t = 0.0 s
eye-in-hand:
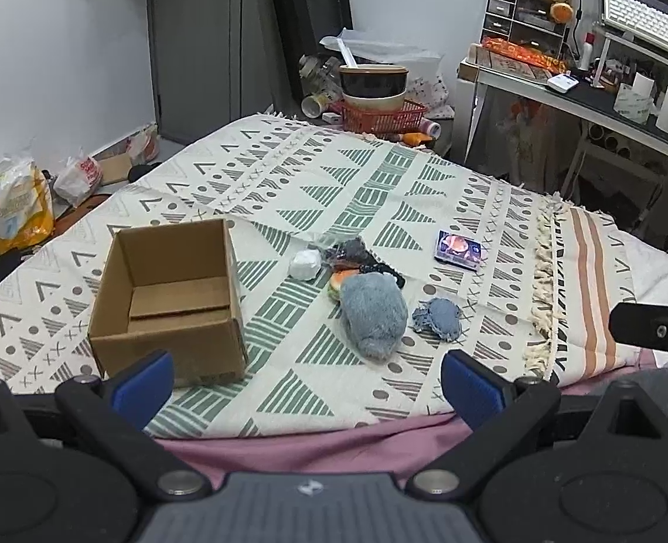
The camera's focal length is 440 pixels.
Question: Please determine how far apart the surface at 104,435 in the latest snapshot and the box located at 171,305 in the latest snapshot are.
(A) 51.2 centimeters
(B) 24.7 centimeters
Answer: A

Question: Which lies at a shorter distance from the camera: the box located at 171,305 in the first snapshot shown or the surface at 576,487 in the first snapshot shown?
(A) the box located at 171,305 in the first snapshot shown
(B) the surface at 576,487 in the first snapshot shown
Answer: B

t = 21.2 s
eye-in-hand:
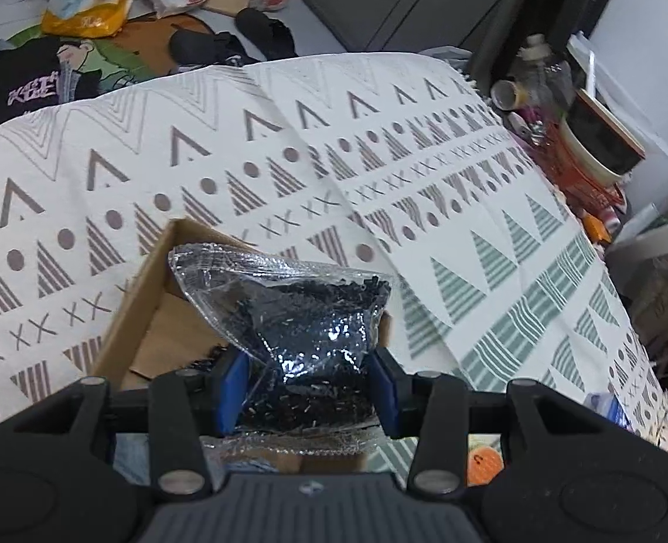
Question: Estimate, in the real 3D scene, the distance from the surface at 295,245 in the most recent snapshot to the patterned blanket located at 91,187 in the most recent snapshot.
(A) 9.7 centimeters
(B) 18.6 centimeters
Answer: B

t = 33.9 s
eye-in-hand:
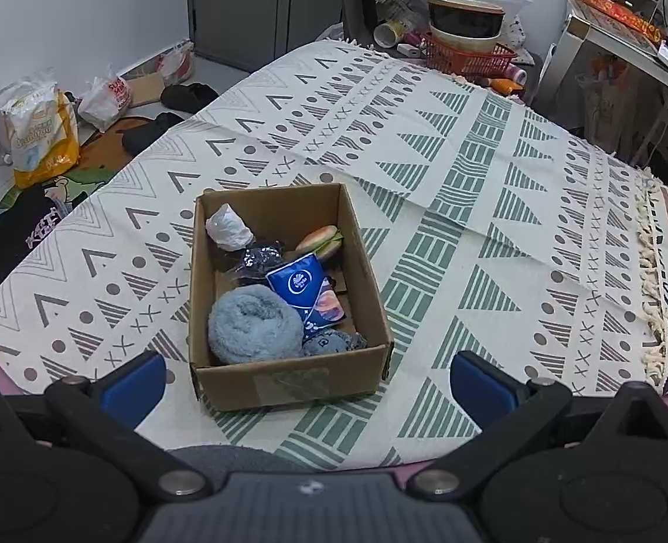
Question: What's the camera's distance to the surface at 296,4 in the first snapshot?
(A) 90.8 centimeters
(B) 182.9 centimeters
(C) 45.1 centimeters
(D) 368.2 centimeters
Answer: A

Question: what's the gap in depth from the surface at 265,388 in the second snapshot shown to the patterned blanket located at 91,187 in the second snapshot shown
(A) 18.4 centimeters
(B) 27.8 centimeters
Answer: A

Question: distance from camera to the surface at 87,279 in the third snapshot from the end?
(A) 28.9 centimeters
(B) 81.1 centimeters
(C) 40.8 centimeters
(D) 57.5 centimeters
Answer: D

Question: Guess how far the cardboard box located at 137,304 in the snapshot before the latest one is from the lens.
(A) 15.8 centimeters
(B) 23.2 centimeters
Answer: B

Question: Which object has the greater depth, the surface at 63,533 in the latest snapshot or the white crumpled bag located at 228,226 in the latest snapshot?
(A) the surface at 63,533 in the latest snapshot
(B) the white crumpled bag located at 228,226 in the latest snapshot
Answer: B

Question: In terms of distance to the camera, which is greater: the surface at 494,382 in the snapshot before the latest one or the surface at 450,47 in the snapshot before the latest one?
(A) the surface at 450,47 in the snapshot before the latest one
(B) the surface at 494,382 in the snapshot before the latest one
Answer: A

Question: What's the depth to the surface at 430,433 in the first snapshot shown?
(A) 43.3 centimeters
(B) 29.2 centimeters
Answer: A

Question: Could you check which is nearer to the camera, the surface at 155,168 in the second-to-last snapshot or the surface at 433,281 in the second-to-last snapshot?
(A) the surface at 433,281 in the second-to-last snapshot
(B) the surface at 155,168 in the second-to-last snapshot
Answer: B

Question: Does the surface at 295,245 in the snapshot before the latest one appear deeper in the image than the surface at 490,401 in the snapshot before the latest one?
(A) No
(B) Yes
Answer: B

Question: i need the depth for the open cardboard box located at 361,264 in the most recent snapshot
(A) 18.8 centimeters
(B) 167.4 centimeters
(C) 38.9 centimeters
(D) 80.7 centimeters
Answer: C

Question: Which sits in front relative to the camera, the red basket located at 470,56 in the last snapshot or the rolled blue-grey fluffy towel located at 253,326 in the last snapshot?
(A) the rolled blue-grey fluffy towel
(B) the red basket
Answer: A

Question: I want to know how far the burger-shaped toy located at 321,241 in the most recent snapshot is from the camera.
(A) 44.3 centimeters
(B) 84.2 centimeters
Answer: A

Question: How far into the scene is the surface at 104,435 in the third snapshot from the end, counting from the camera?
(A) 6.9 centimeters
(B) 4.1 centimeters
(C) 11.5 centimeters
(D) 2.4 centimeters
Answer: A

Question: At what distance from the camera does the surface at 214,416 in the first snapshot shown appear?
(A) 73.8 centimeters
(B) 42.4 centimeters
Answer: B

